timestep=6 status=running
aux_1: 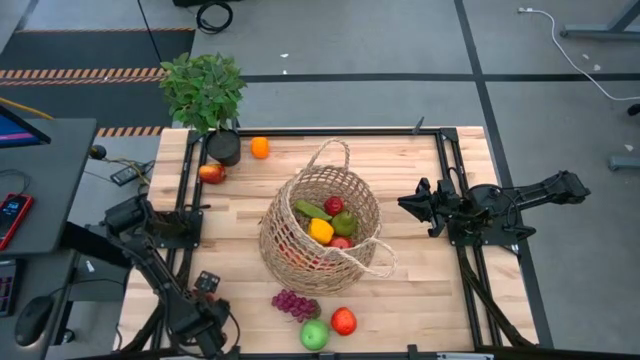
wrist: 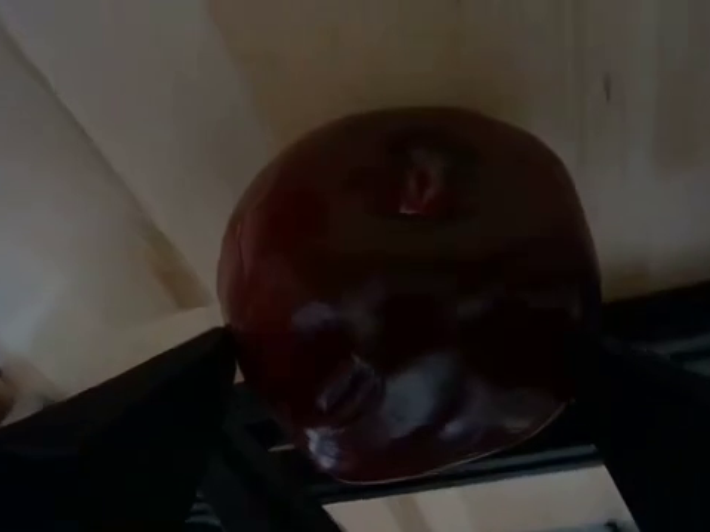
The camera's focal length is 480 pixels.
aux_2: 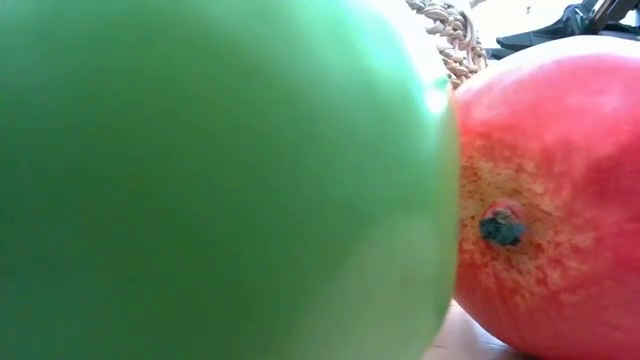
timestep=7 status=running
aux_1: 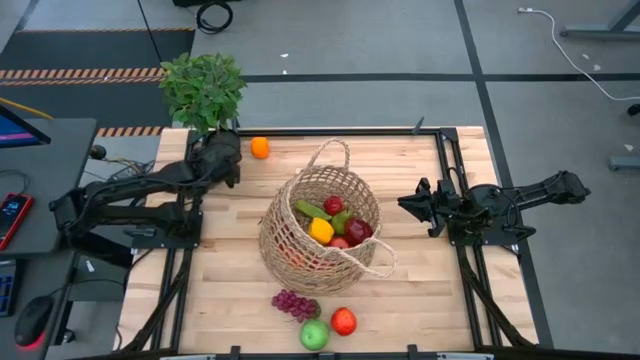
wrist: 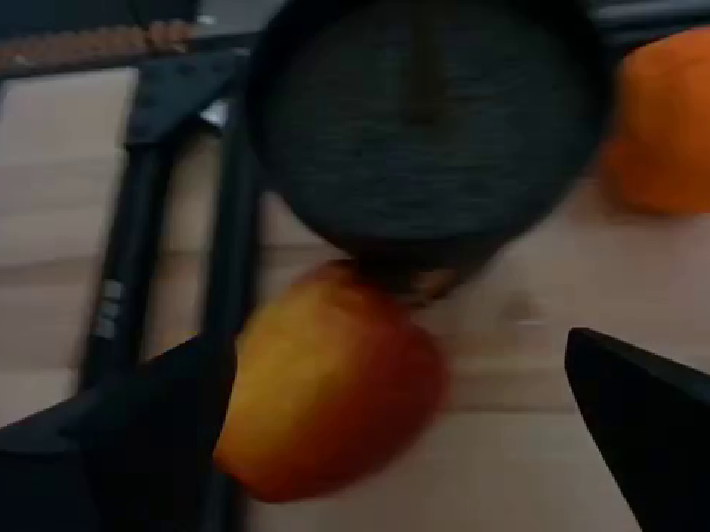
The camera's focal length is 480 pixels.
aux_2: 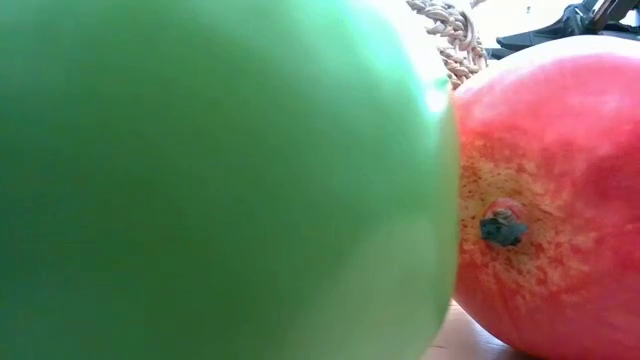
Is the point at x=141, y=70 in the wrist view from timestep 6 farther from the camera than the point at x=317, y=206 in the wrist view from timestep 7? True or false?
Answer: False
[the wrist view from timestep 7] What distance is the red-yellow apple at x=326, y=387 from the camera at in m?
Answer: 0.156
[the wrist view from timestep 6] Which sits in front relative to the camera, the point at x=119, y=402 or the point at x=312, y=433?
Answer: point at x=119, y=402
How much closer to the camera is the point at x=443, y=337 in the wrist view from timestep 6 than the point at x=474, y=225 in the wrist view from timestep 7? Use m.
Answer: 0.057
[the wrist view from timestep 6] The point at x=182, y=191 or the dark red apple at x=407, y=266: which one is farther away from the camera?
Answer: point at x=182, y=191
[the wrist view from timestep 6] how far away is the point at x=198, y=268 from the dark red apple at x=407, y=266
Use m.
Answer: 0.092
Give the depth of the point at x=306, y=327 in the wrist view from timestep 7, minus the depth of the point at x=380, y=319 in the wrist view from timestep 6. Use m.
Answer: 0.079
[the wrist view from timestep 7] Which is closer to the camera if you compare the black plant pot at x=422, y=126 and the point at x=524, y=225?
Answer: point at x=524, y=225
